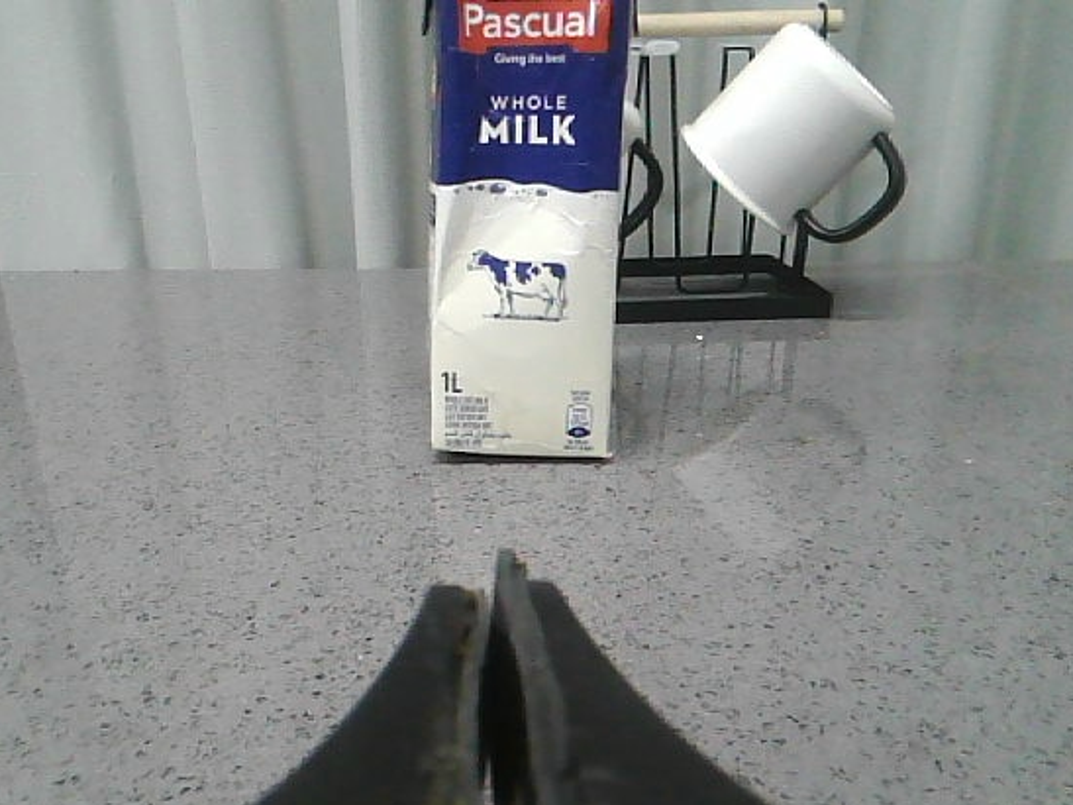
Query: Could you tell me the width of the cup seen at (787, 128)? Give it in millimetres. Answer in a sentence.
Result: From the image, the width of the cup seen at (787, 128) is estimated at 114 millimetres.
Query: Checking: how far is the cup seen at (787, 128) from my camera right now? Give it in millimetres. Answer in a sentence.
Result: The cup seen at (787, 128) sits 533 millimetres from the camera.
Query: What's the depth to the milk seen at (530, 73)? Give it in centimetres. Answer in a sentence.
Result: The estimated depth of the milk seen at (530, 73) from the camera is 34.7 centimetres.
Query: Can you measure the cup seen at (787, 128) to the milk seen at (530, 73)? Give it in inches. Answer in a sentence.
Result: A straight line from the cup seen at (787, 128) to the milk seen at (530, 73) would be 9.5 inches long.
